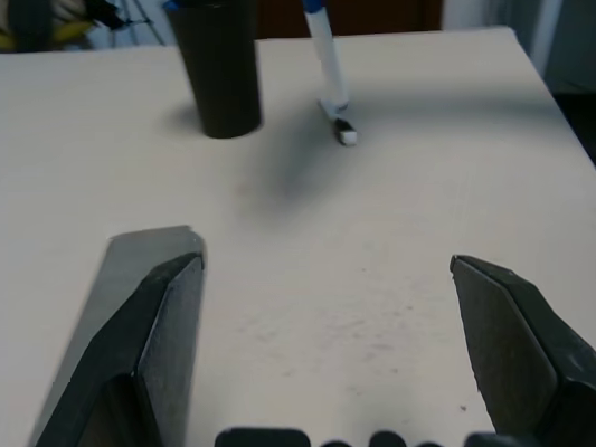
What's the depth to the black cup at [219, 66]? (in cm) 35.5
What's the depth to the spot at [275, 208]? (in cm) 30.3
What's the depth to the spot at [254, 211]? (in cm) 30.2
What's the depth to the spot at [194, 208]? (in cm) 31.3
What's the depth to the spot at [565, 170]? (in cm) 30.3
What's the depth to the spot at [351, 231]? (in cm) 27.3
